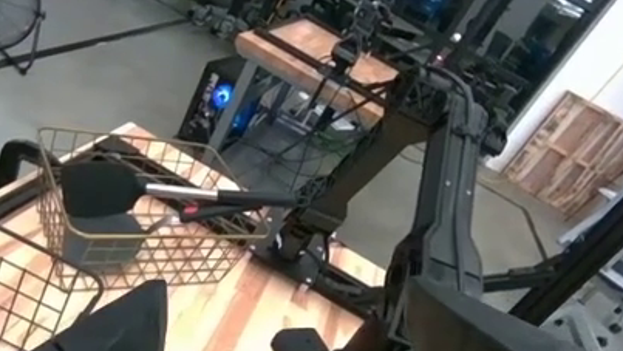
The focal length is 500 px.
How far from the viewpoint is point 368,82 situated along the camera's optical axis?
2.354 meters

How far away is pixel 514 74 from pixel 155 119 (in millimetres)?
3793

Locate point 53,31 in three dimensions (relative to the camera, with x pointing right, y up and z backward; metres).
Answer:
(-1.845, 1.032, -3.447)

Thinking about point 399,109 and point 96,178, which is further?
point 96,178

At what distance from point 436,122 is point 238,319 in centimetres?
38.1

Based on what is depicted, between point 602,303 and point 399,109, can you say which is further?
point 602,303

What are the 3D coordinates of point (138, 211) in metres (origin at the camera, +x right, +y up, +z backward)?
(-0.285, -0.058, -0.792)

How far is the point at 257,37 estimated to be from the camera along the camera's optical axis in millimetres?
2251

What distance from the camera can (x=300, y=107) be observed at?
361.9 centimetres

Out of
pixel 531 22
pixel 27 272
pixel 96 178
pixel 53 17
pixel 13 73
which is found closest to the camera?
pixel 27 272

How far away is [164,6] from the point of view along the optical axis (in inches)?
206.24

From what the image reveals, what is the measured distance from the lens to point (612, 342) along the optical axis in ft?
11.380

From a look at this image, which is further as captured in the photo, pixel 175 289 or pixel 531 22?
pixel 531 22

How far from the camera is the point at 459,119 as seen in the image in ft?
1.789

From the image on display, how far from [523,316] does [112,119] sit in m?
2.603

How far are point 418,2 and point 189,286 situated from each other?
3.421 m

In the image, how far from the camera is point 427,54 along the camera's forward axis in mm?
3360

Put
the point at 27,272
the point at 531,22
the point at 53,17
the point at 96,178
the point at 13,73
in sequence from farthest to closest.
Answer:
1. the point at 531,22
2. the point at 53,17
3. the point at 13,73
4. the point at 96,178
5. the point at 27,272

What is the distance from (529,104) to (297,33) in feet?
12.159

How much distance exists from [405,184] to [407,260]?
3.949m

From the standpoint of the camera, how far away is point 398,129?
0.625 metres

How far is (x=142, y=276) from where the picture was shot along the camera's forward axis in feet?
2.217

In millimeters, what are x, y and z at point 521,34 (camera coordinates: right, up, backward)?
(2007, 1348, -5245)
